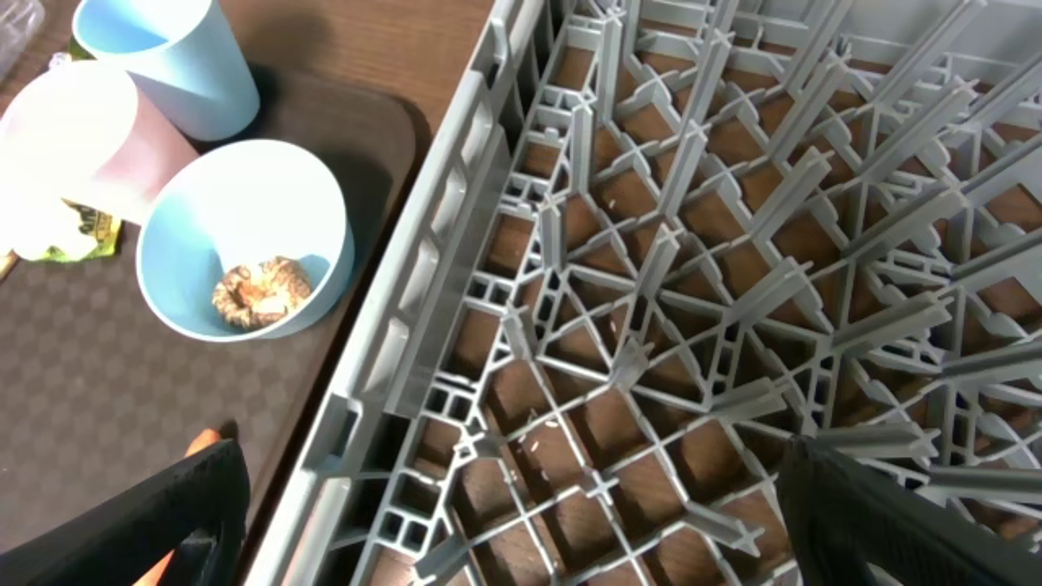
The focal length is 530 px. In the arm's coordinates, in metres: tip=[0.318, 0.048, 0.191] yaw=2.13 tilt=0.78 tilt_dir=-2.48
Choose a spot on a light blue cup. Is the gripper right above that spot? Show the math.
Light blue cup: at (248, 209)
Where the gripper would land: (550, 481)
Gap right in the image ≈ -0.185 m
Gap up in the image ≈ 0.157 m
Image right, in the arm's axes = (cos(yaw), sin(yaw)) = (cos(2.13), sin(2.13)) = (-0.531, 0.848)
Image up, in the arm's axes = (-sin(yaw), cos(yaw)) = (-0.848, -0.531)
Move = gap right × image right + gap up × image up = -0.185 × (-0.531, 0.848) + 0.157 × (-0.848, -0.531) = (-0.035, -0.240) m
Target = tip + move = (0.318, 0.048) + (-0.035, -0.240) = (0.283, -0.192) m
Length of the move = √((-0.035)² + (-0.240)²) = 0.243 m
Lined up (within 0.02 m)? 0.243 ≥ 0.02, so no
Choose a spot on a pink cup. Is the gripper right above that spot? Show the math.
Pink cup: at (95, 152)
Where the gripper would land: (550, 481)
Gap right in the image ≈ -0.235 m
Gap up in the image ≈ 0.160 m
Image right, in the arm's axes = (cos(yaw), sin(yaw)) = (cos(2.13), sin(2.13)) = (-0.531, 0.848)
Image up, in the arm's axes = (-sin(yaw), cos(yaw)) = (-0.848, -0.531)
Move = gap right × image right + gap up × image up = -0.235 × (-0.531, 0.848) + 0.160 × (-0.848, -0.531) = (-0.011, -0.284) m
Target = tip + move = (0.318, 0.048) + (-0.011, -0.284) = (0.307, -0.236) m
Length of the move = √((-0.011)² + (-0.284)²) = 0.284 m
Lined up (within 0.02 m)? 0.284 ≥ 0.02, so no
